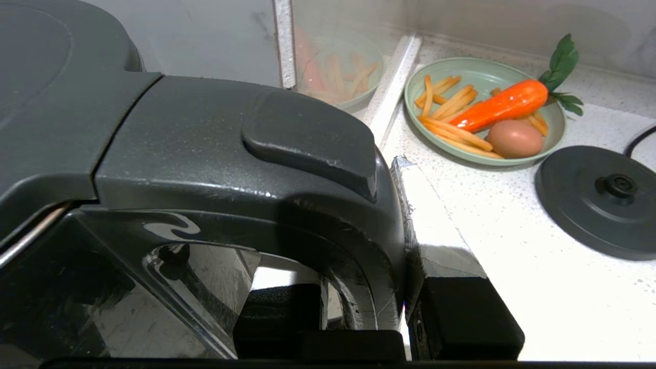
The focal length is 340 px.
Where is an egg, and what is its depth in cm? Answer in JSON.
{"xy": [515, 138], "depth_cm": 37.0}
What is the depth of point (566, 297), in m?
0.301
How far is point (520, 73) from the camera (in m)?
0.456
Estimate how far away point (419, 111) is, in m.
0.434
